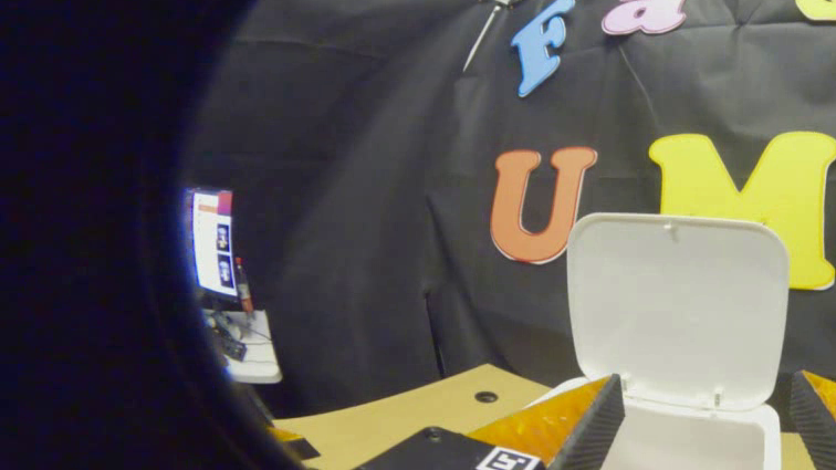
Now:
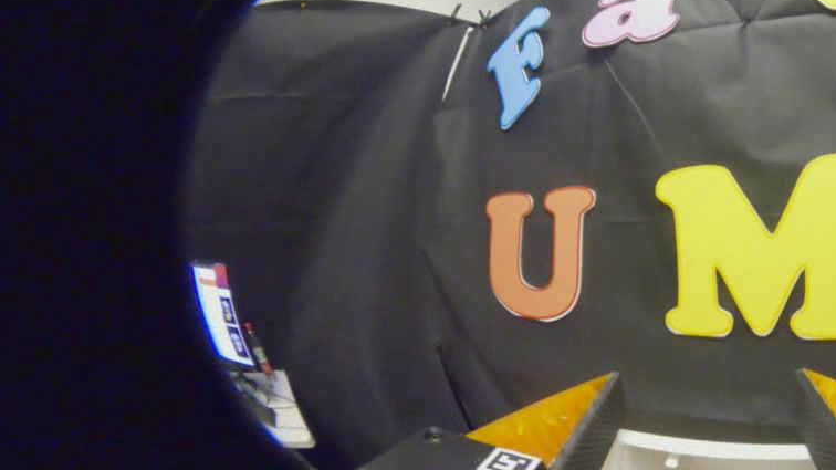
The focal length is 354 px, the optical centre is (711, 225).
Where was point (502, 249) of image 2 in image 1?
[506, 198]
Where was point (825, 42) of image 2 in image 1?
[802, 45]
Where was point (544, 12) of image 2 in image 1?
[570, 0]
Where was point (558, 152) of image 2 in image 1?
[569, 118]
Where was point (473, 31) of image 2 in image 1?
[500, 10]
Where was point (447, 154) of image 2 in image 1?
[464, 116]
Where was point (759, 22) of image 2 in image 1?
[750, 26]
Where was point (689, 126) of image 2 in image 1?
[682, 102]
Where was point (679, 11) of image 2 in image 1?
[686, 11]
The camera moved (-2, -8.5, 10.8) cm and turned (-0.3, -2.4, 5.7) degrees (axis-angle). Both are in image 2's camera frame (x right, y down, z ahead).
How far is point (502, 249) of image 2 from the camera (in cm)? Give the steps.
In image 1: (506, 198)
Lens distortion: too large to triangulate
Estimated depth ≈ 67.5 cm
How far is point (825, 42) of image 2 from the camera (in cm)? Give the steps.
In image 1: (802, 45)
Lens distortion: too large to triangulate
Estimated depth ≈ 48.0 cm
